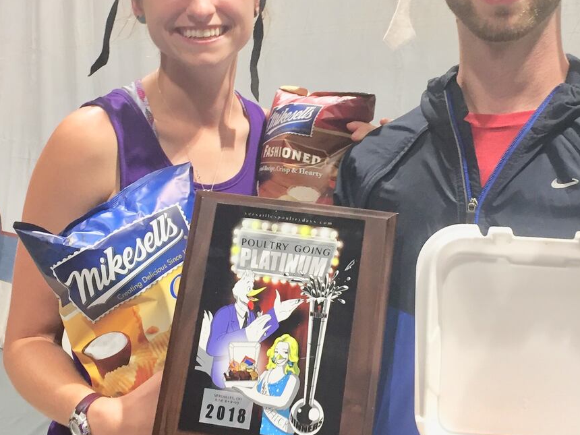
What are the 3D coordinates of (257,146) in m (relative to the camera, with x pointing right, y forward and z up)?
(-0.04, 0.91, 0.10)

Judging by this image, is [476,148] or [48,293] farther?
[48,293]

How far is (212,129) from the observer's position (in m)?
0.92

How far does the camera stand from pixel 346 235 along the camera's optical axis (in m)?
0.65

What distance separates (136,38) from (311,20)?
74 cm

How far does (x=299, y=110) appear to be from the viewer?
32.6 inches

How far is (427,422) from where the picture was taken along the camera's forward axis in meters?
0.68

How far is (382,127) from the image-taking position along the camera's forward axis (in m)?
0.78

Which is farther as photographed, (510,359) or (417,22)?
(417,22)

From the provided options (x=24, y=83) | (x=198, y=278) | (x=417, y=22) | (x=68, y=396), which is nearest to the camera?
(x=198, y=278)

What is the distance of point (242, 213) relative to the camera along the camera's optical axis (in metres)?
0.66

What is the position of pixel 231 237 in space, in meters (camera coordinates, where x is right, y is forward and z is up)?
(-0.06, 0.66, -0.02)

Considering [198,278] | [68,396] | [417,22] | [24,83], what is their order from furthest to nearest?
[24,83] → [417,22] → [68,396] → [198,278]

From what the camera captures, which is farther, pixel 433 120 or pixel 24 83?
pixel 24 83

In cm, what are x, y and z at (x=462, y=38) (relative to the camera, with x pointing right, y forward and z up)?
(19, 73, 19)

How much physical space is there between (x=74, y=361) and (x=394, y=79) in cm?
78

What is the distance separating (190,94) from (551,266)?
0.51 meters

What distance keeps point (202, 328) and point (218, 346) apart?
2 cm

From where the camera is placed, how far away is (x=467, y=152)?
0.70m

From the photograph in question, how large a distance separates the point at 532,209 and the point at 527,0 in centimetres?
21

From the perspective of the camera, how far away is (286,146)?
0.82 metres

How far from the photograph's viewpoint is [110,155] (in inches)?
34.0

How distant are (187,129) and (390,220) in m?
0.37
